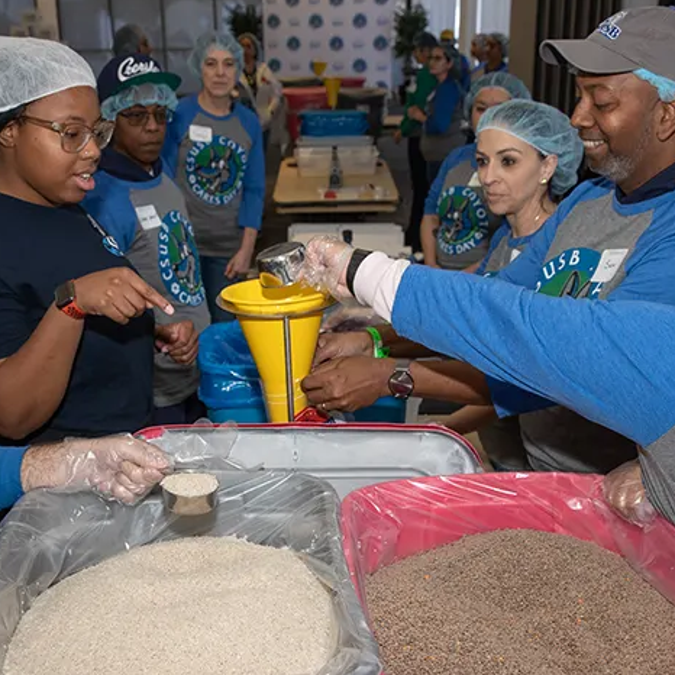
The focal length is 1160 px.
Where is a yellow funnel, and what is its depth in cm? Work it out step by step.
Location: (278, 338)
Edge pixels: (257, 278), (294, 416)
Size in the image = √((294 - 257)² + (416 - 278)²) = 143 px
Physical size ≈ 25.1 cm
Distance from the camera = focal length × physical size / size in the image = 1160 × 25.1 / 143 = 203.6 cm
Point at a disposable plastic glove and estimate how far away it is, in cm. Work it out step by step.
Location: (96, 467)
Edge pixels: (22, 467), (170, 468)
Size in the image = √((170 - 22)² + (468 - 467)²) = 148 px
Physical size ≈ 21.3 cm
Distance from the camera = focal length × physical size / size in the image = 1160 × 21.3 / 148 = 166.9 cm
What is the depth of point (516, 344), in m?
1.51
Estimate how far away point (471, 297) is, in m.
1.55
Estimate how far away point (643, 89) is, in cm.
221.1
